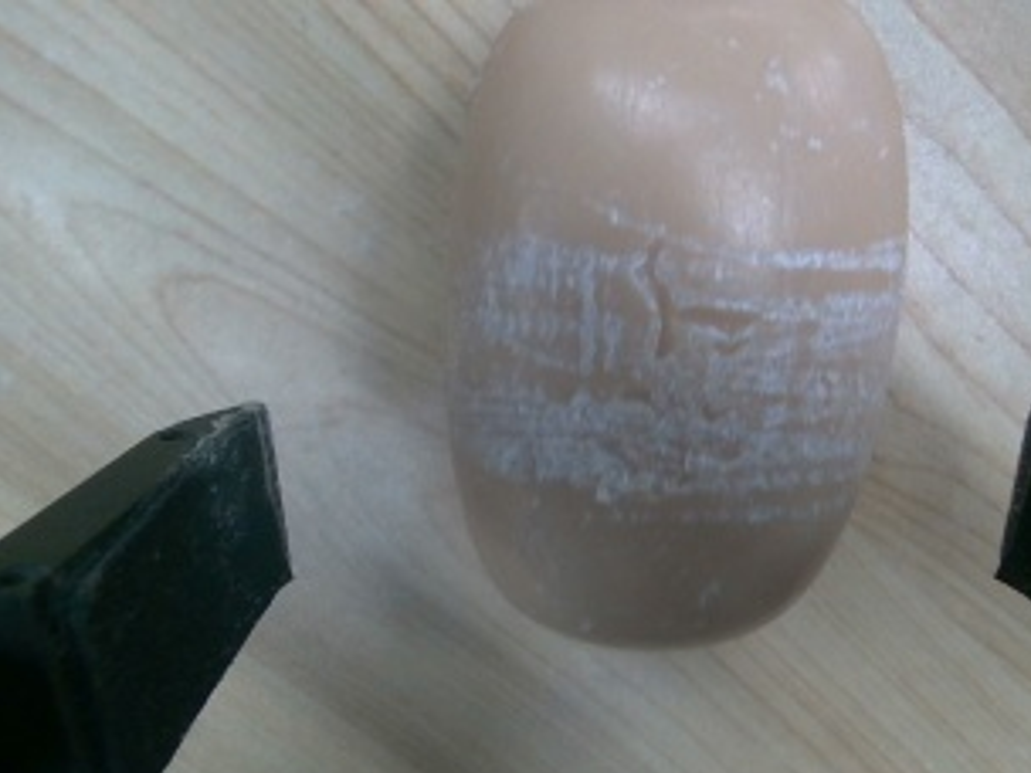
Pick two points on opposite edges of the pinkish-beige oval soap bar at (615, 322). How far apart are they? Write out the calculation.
Actual size ≈ 4.5 cm
Endpoints: (459, 322), (897, 322)
Apparent size = 897 - 459 = 438 px
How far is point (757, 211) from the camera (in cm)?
6.9
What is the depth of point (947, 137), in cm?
9.7
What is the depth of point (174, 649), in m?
0.07
